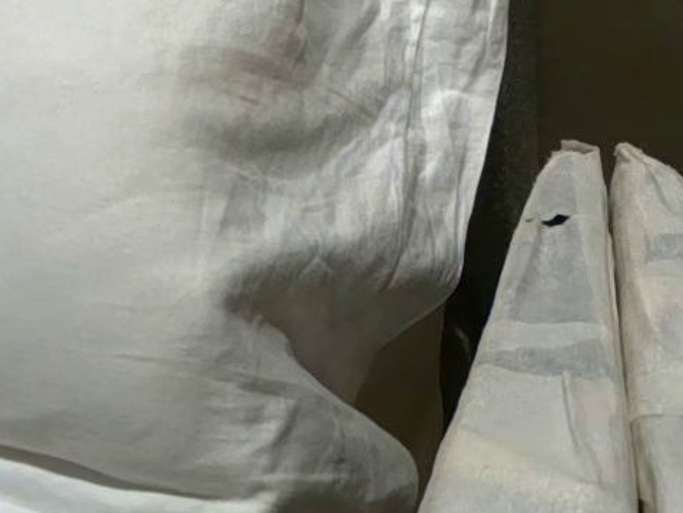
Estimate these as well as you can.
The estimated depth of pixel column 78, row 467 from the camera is 27.2 cm.
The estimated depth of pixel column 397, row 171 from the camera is 34.0 cm.
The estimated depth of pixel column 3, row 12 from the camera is 29.3 cm.
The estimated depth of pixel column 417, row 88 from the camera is 37.1 cm.
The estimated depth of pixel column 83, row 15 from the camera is 29.1 cm.
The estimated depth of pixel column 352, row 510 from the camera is 30.7 cm.
